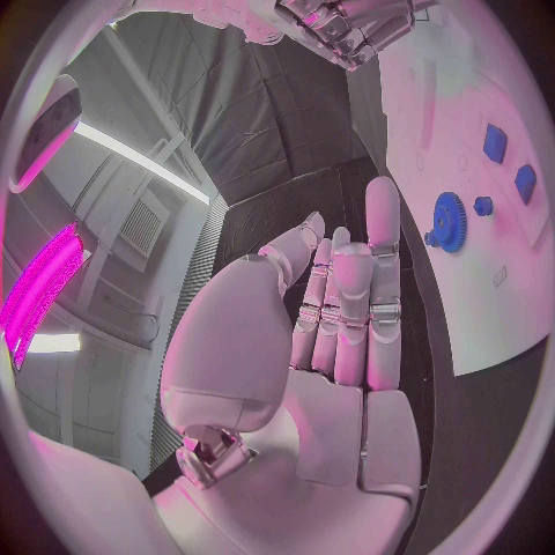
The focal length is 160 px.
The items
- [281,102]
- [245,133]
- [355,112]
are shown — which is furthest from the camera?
[245,133]

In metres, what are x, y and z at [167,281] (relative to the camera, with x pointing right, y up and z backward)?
(-1.240, -0.023, -1.466)

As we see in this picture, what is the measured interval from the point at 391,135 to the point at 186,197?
95.49 inches

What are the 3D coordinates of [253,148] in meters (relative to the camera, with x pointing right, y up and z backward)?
(-0.204, 0.812, -1.054)

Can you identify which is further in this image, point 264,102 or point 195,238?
point 195,238

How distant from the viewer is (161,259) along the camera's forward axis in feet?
4.953

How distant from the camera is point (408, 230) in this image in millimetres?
230

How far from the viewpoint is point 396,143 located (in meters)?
0.204

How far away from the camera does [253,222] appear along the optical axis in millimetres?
1259

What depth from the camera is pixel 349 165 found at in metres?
1.000

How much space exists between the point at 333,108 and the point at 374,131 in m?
0.754

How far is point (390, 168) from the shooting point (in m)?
0.264

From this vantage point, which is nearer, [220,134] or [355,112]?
[355,112]

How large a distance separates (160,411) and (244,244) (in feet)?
4.155

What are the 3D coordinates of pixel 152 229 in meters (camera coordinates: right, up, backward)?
(-1.503, 0.465, -1.450)

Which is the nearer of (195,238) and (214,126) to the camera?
(214,126)

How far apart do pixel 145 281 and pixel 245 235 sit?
1.233 meters

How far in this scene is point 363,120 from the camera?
14.05 inches

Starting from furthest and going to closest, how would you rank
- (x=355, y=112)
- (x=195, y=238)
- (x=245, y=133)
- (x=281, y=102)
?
(x=195, y=238) > (x=245, y=133) > (x=281, y=102) > (x=355, y=112)

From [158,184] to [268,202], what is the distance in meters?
1.427

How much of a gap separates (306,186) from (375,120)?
0.885 metres

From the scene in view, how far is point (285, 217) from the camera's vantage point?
1092 millimetres

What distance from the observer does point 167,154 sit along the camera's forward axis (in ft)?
4.462
